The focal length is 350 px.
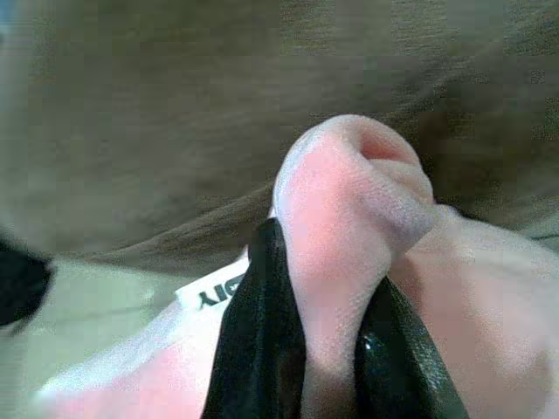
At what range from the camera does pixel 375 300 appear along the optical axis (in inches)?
2.55

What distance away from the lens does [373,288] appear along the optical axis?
2.48 inches

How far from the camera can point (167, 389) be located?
11.6 centimetres

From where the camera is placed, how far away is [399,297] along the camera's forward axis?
74mm

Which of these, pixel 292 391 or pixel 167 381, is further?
pixel 167 381

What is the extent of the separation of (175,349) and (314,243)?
0.280ft

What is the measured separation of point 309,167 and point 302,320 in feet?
0.101

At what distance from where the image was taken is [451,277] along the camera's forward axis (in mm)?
109

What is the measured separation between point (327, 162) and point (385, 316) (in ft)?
0.102

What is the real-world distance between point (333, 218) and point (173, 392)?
89 mm

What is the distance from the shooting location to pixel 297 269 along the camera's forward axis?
0.066 meters

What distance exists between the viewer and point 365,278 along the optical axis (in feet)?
0.201

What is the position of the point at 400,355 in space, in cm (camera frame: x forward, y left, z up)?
(6.1, -2.1, -2.5)

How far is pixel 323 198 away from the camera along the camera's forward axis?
6.8 centimetres

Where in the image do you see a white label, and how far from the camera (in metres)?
[213, 291], 0.124 metres

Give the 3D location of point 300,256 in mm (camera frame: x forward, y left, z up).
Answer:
(67, -4, -9)

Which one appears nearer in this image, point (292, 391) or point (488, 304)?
point (292, 391)

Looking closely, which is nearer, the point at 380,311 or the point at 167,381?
the point at 380,311
